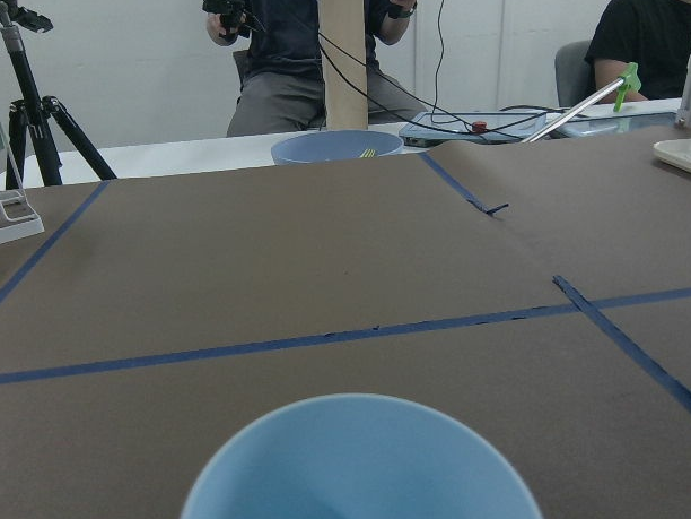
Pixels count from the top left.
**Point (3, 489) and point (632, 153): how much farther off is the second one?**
31.2 centimeters

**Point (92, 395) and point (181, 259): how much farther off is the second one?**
13.0 centimeters

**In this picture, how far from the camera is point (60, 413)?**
26.5 centimeters

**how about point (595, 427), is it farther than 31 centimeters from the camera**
no

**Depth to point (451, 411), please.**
24.7 centimeters

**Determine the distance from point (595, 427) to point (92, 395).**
24.8 centimeters

